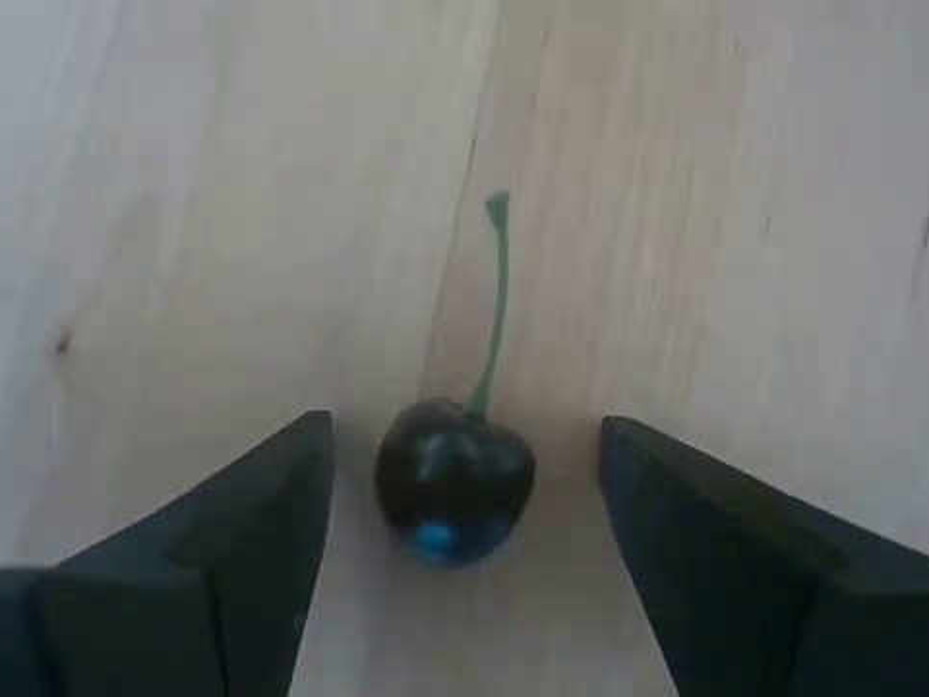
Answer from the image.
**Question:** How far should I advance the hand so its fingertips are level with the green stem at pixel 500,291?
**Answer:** ~0.010 m.

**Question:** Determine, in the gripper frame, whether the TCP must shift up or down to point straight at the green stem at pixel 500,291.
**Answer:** Up.

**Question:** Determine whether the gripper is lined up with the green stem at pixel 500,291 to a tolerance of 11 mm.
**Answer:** No.

